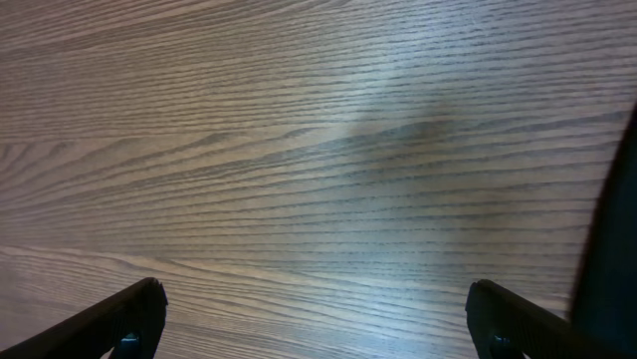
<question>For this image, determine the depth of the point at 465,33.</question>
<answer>19.5cm from the camera.</answer>
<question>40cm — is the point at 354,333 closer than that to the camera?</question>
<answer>Yep.</answer>
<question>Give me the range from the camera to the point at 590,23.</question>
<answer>Depth: 17.6cm.</answer>
